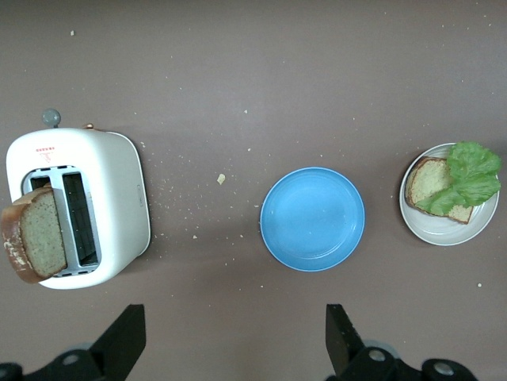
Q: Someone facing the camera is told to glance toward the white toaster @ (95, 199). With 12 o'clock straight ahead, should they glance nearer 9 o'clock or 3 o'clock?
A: 3 o'clock
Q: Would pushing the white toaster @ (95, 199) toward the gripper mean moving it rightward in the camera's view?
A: yes
